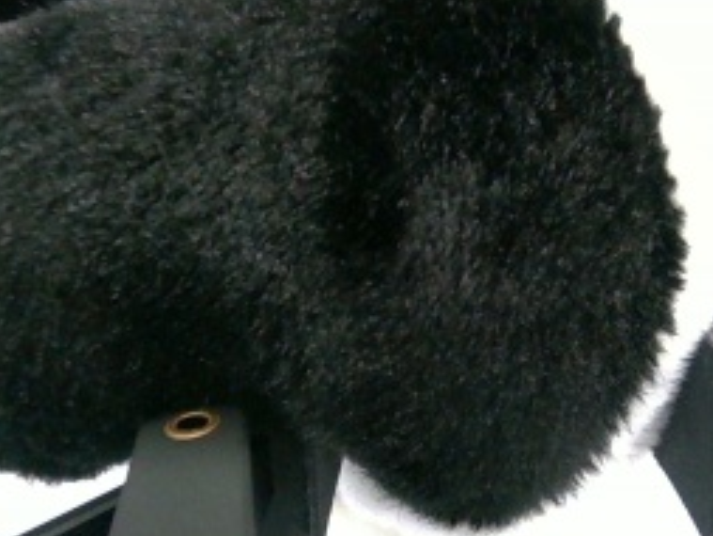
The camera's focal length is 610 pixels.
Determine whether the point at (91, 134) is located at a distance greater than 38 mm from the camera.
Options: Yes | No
Yes
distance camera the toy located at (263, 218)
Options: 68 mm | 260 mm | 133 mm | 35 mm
68 mm
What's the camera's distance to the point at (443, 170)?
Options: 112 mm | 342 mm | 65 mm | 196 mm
65 mm
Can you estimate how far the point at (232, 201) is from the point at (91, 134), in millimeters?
16 mm
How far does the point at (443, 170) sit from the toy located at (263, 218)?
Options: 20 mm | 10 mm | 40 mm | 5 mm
20 mm
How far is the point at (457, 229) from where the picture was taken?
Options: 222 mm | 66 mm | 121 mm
66 mm
